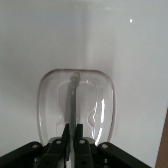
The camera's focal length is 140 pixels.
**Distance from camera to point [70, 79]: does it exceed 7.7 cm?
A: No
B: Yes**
B

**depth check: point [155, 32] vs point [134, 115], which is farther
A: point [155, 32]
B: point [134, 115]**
B

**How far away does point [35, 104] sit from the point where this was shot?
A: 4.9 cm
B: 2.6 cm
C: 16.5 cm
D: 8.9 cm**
C

